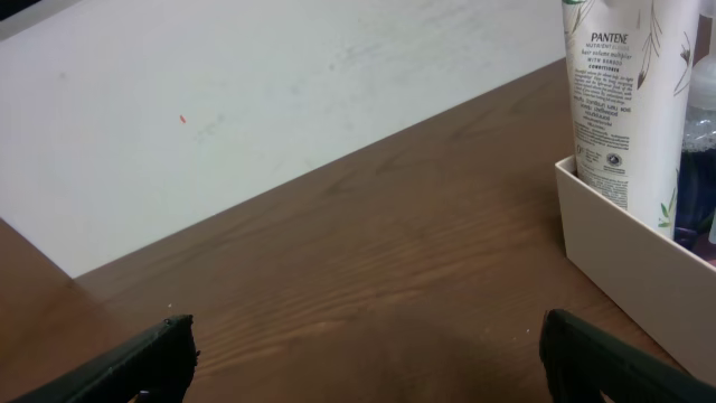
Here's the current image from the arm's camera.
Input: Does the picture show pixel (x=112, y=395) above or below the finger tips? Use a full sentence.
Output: Pixel (x=112, y=395) appears below the finger tips in the picture.
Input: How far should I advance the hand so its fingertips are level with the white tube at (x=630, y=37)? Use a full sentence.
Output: Projected onto the approach axis, the distance from the fingertips to the white tube at (x=630, y=37) comes to 10.8 cm.
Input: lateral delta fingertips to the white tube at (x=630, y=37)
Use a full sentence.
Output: Measured sideways from the fingers, the position of the white tube at (x=630, y=37) is 12.2 cm to the right.
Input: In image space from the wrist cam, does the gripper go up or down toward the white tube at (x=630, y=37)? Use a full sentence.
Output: To aim directly at the white tube at (x=630, y=37), the end effector must shift, in its own camera frame, up.
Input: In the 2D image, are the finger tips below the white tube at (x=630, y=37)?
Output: Yes.
